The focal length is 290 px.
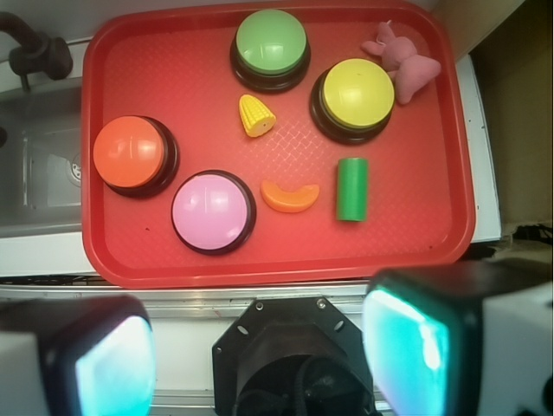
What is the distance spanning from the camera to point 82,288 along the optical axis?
29.4 centimetres

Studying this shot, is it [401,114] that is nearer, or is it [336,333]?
[336,333]

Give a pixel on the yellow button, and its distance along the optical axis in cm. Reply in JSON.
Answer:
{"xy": [357, 94], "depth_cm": 27.1}

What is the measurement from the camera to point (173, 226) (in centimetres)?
27.3

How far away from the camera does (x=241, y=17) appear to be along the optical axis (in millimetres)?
307

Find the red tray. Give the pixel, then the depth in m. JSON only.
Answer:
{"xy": [130, 261], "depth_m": 0.294}

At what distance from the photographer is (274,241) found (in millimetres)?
297

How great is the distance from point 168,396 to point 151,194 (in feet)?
0.686

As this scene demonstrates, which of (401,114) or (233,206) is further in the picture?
(401,114)

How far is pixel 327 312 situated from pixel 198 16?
34.1 cm

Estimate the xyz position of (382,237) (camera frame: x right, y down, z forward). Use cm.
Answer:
(12.6, 2.7, 29.9)

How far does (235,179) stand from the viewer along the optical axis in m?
0.280

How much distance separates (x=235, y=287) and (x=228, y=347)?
0.187ft

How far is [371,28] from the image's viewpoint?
31.9 cm

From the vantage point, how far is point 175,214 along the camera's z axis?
0.885 feet

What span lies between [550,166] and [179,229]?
0.370m

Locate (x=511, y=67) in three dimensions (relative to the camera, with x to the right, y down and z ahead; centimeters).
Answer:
(27.6, -16.1, 28.3)

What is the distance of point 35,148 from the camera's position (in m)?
0.305
